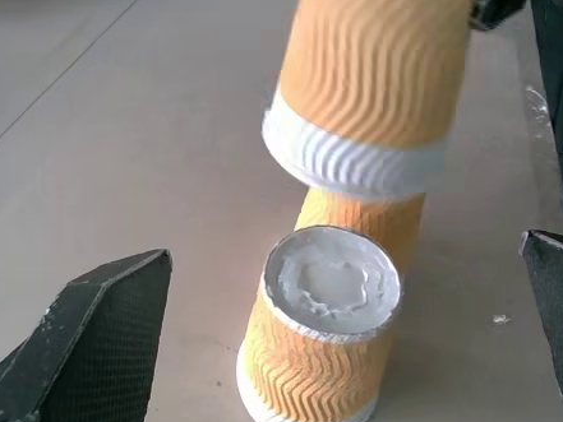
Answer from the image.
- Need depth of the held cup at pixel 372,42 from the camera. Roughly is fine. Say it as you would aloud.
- fourteen centimetres
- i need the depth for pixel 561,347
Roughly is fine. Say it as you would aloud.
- nine centimetres
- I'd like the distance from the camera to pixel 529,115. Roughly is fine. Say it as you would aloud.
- forty centimetres
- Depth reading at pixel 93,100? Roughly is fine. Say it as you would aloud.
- thirty-eight centimetres
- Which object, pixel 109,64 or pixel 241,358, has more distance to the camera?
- pixel 109,64
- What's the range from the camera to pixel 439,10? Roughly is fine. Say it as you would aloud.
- fourteen centimetres
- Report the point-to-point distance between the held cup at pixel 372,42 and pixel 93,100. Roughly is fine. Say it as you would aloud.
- twenty-nine centimetres
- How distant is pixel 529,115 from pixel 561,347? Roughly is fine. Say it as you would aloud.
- thirty-six centimetres
